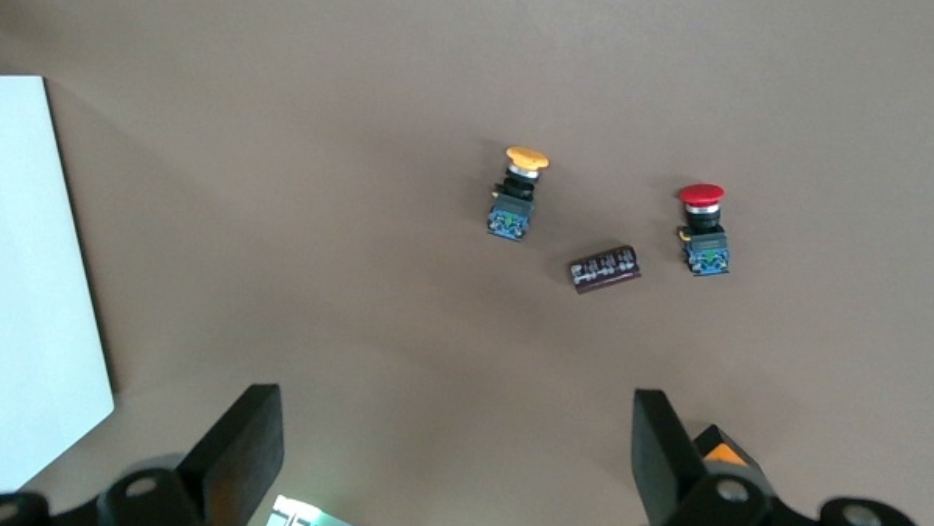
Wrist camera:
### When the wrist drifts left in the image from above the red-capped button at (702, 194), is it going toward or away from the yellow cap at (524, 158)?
toward

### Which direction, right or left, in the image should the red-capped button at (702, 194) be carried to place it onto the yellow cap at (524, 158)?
left

